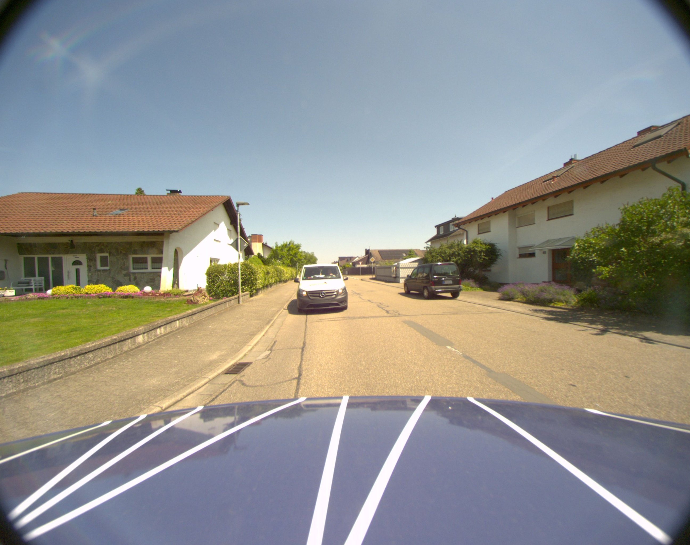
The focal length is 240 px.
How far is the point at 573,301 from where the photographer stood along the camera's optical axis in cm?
852

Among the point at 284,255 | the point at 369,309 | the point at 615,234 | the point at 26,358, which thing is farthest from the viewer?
the point at 284,255

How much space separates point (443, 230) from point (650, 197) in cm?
2656

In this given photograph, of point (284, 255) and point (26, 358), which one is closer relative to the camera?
point (26, 358)

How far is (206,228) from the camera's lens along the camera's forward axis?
55.8 ft

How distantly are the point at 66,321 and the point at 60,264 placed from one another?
29.4 feet

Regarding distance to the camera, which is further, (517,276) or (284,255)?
(284,255)

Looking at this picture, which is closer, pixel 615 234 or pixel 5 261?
pixel 615 234

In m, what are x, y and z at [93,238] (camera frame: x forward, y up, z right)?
(13.19, 2.02, -13.75)

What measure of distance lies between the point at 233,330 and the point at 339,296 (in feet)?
11.3

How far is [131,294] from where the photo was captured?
38.1 ft

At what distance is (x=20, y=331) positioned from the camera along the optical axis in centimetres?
676

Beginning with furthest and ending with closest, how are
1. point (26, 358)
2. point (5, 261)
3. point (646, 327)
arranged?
point (5, 261) > point (646, 327) > point (26, 358)

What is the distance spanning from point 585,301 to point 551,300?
983 mm

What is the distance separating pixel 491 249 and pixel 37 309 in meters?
22.9

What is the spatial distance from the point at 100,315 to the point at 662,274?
16691 mm

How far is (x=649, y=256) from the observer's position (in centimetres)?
602

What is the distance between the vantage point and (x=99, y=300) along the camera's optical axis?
1069 centimetres

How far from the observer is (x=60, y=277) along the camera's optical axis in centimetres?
1347

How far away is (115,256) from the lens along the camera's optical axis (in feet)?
44.8

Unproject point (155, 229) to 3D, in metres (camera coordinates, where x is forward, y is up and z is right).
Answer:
(12.39, 2.34, -9.75)

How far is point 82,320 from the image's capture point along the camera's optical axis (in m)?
8.06

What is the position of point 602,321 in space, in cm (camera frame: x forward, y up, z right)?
(707, -135, 748)
